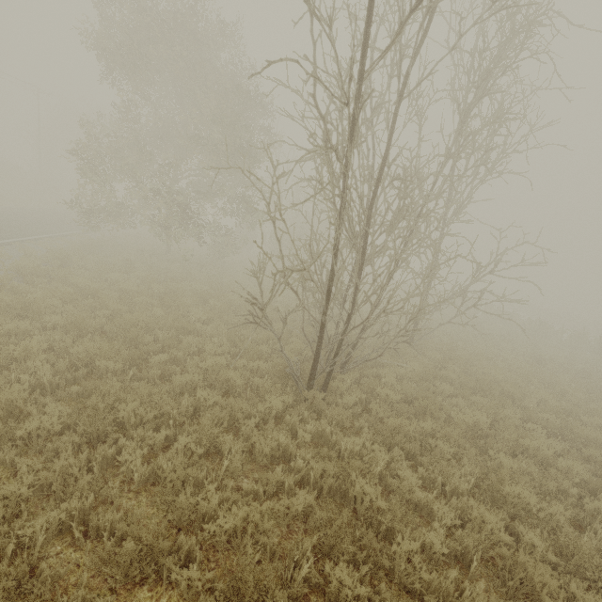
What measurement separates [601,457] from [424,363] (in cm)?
495

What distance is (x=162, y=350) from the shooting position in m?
8.02

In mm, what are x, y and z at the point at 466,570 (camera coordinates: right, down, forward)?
(2324, 3795, 4238)

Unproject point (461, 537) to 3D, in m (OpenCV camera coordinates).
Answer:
(2.32, 3.43, 4.36)

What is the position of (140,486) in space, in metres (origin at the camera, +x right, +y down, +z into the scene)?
(-2.28, 2.64, 4.29)

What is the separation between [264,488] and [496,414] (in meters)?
7.02

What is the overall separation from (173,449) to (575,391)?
584 inches

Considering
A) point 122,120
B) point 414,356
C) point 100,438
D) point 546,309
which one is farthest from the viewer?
point 546,309

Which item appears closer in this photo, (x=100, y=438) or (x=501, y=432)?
(x=100, y=438)

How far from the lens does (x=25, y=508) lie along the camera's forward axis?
3.44 meters

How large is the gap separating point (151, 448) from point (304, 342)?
660cm

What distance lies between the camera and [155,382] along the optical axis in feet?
21.5

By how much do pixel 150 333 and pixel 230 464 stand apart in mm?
5276

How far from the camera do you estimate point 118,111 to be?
14984mm

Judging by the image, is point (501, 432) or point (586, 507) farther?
point (501, 432)

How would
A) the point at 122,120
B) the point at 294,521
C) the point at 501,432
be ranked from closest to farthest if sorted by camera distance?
1. the point at 294,521
2. the point at 501,432
3. the point at 122,120

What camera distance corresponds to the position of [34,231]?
1702 cm

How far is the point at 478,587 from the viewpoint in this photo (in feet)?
12.2

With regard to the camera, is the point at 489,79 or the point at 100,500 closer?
the point at 100,500

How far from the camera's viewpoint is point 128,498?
409 cm

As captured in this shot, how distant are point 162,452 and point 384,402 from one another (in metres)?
5.48

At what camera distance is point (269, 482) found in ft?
15.1

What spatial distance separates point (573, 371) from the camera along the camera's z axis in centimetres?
1532
